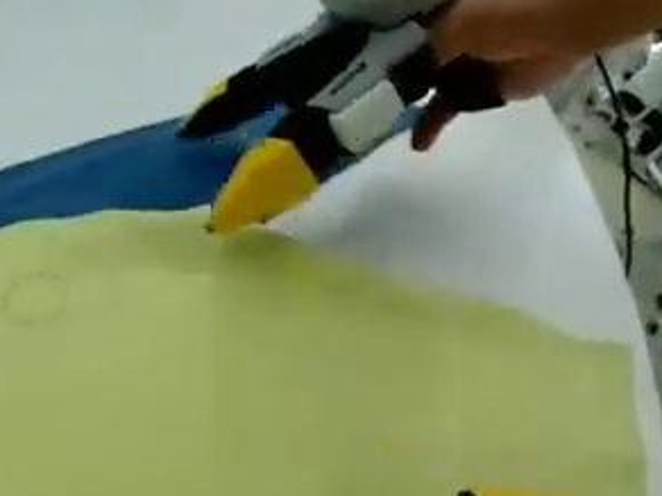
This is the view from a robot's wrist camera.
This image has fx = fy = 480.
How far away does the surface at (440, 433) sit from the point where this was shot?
It's roughly 17.6 centimetres from the lens.

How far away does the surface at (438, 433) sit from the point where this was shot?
It's roughly 17.6 centimetres from the lens.

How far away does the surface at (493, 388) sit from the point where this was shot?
It's roughly 20.1 centimetres from the lens.

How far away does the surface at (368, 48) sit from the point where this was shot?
It's roughly 21.4 centimetres from the lens.

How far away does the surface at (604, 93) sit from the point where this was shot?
It's roughly 334.3 centimetres from the lens.

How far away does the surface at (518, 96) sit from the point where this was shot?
It's roughly 25.3 centimetres from the lens.

